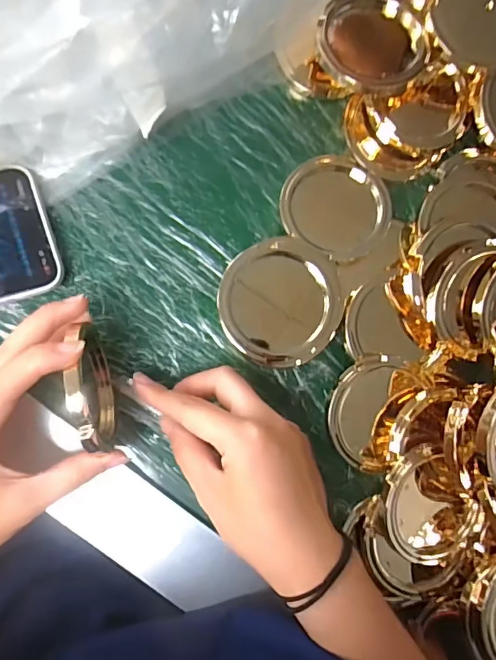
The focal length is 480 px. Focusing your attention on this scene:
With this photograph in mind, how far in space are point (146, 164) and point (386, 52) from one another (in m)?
0.17

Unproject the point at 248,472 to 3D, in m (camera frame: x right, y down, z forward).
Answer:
(0.000, 0.073, 0.245)

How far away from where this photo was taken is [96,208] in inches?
12.08

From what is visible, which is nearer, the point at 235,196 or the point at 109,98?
the point at 109,98

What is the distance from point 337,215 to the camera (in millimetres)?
319

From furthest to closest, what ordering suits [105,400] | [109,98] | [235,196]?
[235,196] > [105,400] > [109,98]

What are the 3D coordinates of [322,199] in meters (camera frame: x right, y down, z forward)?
(0.050, -0.088, 0.322)

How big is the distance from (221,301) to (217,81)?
148 mm

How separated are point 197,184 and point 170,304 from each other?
0.08 metres

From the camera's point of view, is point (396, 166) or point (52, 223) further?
point (396, 166)

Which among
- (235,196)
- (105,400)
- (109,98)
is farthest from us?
(235,196)

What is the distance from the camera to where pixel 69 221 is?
0.998ft

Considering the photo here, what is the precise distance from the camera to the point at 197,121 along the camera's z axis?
1.049 ft

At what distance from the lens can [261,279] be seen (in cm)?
29.0

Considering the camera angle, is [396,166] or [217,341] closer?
[217,341]

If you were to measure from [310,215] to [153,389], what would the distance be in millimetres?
152

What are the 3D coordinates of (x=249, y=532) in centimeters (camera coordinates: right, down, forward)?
(0.1, 10.4, 24.7)

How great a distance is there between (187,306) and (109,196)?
0.09 meters

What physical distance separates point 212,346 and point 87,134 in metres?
0.14

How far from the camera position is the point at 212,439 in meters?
0.26

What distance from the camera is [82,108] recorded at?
25.7cm

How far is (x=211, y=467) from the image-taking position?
257 mm

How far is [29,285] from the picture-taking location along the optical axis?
0.941ft
